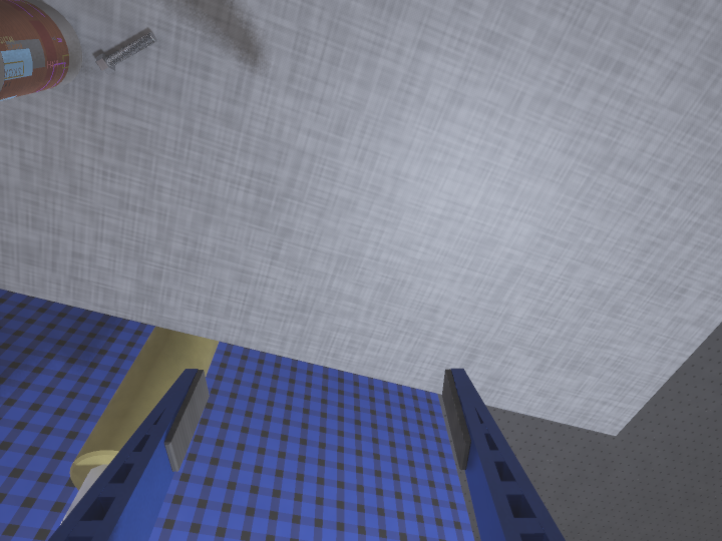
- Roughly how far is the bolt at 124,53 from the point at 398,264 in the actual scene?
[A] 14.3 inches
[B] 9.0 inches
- [B] 9.0 inches
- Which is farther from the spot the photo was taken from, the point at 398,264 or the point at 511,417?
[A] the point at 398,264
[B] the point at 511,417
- [B] the point at 511,417
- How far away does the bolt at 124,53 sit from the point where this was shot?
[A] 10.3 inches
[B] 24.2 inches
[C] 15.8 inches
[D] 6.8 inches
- [A] 10.3 inches
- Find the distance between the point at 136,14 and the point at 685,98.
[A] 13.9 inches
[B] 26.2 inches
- [A] 13.9 inches
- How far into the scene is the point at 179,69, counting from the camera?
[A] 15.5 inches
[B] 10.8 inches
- [B] 10.8 inches
